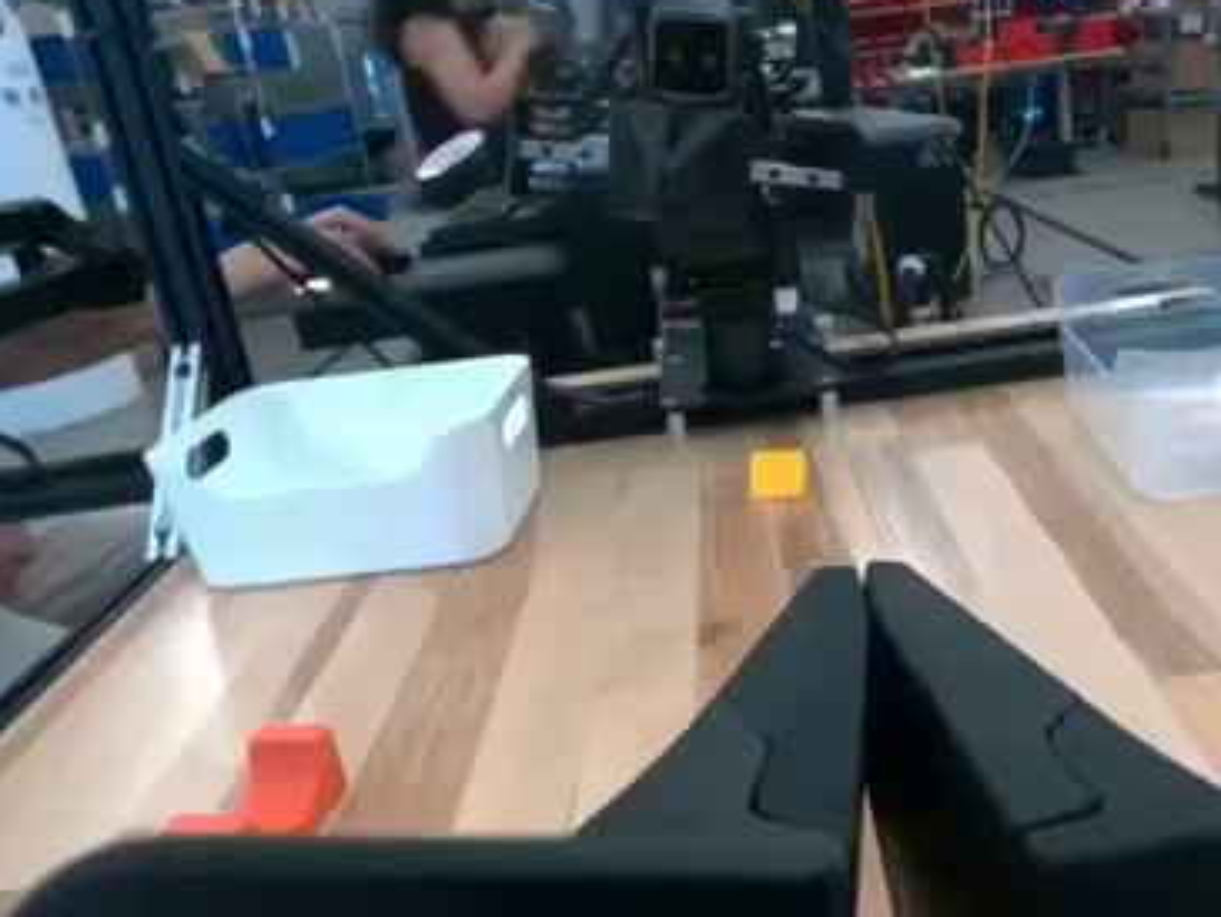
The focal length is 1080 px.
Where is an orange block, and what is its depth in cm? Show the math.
Location: (292, 758)
Endpoints: (249, 779), (342, 779)
Apparent size = 342 - 249 = 93 px
Physical size ≈ 3.2 cm
Depth = focal length * physical size / apparent size = 1080 * 3.2 / 93 = 37.2 cm
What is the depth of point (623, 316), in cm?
119.3
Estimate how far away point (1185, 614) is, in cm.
45.4
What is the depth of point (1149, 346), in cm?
73.6
